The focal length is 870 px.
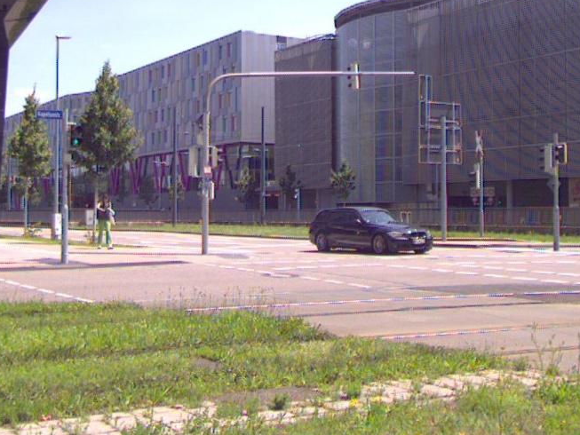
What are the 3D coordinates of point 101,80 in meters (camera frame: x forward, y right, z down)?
(33.57, -7.40, -5.15)

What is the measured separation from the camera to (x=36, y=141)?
42068 mm

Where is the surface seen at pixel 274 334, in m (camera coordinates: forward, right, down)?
(8.81, -0.17, 1.12)

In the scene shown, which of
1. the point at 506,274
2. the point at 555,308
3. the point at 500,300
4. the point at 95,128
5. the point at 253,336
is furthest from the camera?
the point at 95,128

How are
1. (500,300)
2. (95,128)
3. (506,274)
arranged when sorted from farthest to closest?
(95,128), (506,274), (500,300)

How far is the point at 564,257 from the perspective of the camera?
2209cm

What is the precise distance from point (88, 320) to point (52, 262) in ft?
32.3

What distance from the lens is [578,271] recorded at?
18.5 m

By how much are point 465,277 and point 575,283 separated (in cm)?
211

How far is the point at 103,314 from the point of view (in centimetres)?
1003

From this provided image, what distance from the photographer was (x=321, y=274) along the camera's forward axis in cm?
1723

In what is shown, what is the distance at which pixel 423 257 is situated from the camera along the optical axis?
21.8m

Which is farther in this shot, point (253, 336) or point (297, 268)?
point (297, 268)

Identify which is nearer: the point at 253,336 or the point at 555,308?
the point at 253,336

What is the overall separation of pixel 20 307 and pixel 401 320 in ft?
15.9

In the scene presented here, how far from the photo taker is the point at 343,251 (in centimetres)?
2386

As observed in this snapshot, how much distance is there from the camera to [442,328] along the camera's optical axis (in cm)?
1001

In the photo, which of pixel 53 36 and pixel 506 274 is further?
pixel 53 36

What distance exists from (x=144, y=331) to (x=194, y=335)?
0.53m

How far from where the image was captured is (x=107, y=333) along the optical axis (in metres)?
8.64

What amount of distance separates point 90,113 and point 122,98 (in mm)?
1653

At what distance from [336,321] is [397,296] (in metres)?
3.06

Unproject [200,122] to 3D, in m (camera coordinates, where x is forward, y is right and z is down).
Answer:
(25.43, -2.67, -2.70)
